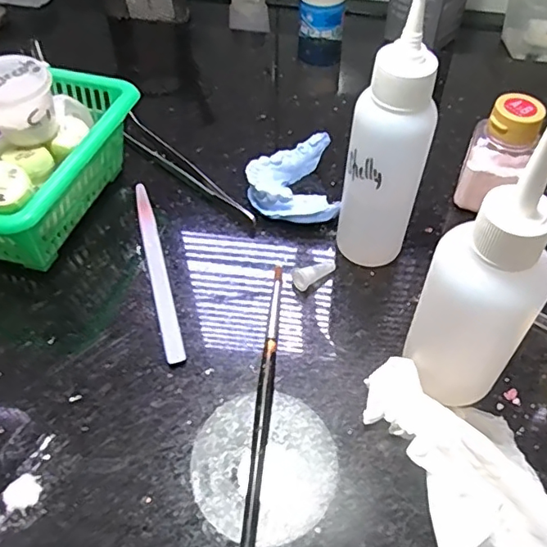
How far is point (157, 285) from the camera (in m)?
0.303
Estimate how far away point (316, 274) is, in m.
0.300
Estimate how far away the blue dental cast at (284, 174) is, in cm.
34.5
